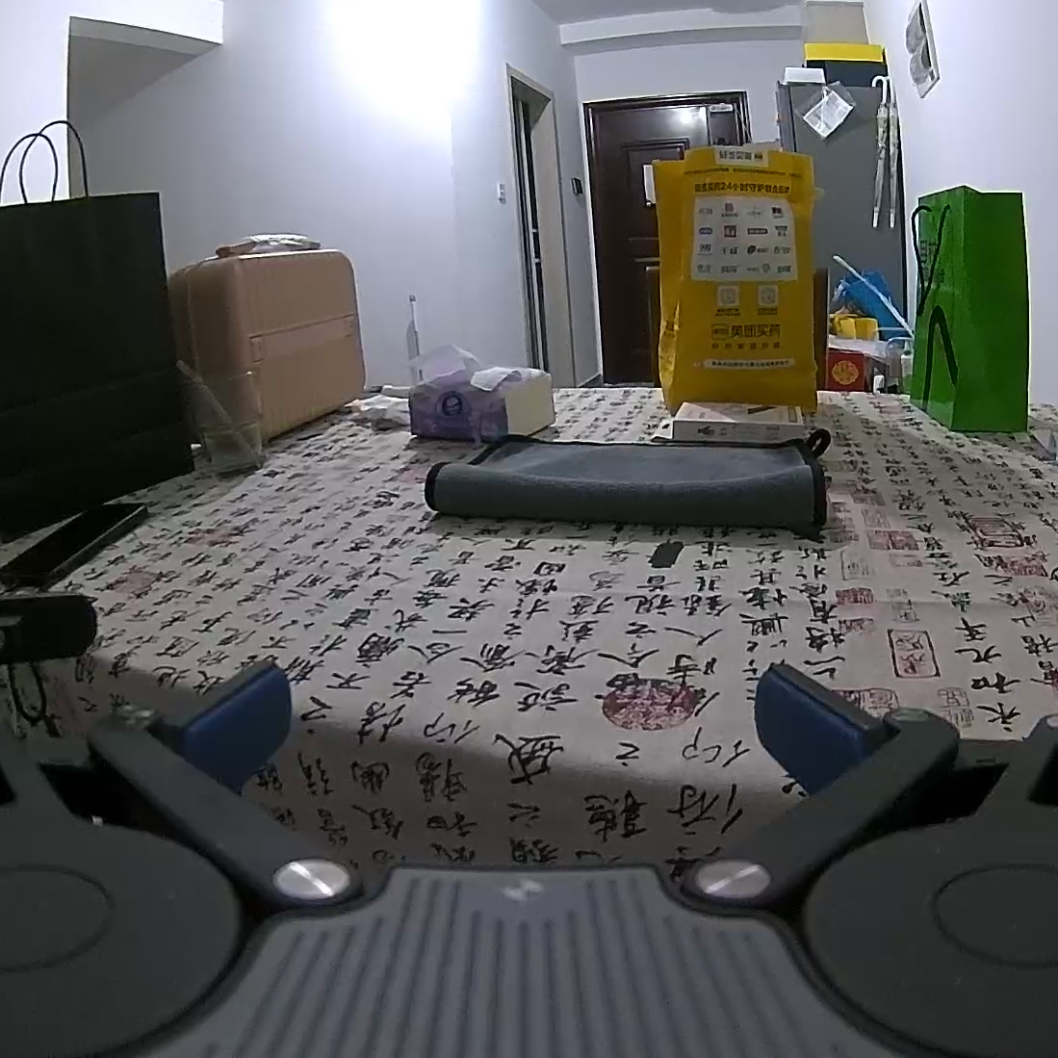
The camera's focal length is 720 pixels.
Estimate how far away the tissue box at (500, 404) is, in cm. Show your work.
Physical size ≈ 15.8 cm
Endpoints: (410, 409), (553, 402)
Size in the image = sqrt((553 - 410)^2 + (409 - 402)^2) = 143 px
Distance = focal length * physical size / size in the image = 720 * 15.8 / 143 = 79.6 cm
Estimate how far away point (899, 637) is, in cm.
31.8
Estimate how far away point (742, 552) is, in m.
0.44
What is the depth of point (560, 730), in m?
0.28
